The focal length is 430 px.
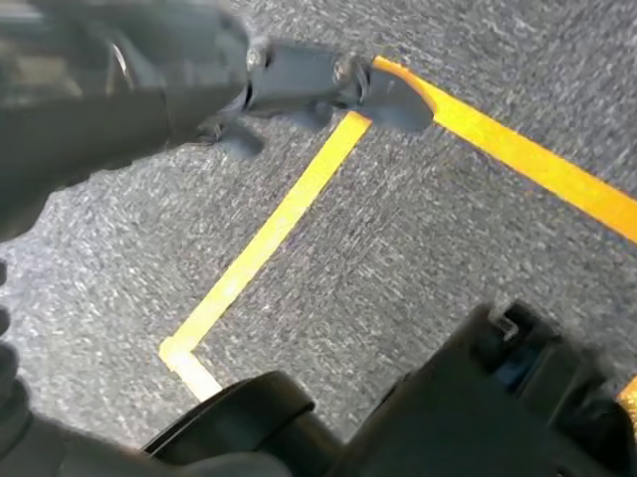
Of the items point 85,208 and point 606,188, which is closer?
point 606,188

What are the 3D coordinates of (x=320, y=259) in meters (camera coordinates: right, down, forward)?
(0.002, 0.029, 0.595)

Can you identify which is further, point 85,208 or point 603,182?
point 85,208

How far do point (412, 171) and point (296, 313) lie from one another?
0.247 m

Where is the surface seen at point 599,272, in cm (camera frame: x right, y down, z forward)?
(31.2, 3.8, 50.0)

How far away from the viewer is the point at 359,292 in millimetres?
574

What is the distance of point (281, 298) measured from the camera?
602 mm

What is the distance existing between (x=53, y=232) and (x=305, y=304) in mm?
498

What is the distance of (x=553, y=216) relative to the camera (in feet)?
1.707

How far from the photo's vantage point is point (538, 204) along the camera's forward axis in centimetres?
52.7

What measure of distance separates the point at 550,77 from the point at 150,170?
0.590m

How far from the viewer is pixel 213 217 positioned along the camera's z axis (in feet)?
2.135

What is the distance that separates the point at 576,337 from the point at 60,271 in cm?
77.9

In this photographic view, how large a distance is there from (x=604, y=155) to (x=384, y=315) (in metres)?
0.315

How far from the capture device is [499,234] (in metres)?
0.535

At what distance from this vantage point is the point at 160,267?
2.187 ft

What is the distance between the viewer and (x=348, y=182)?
59.7 centimetres

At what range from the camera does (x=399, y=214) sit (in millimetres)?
572

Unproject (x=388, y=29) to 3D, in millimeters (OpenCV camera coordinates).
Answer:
(98, -296, 610)
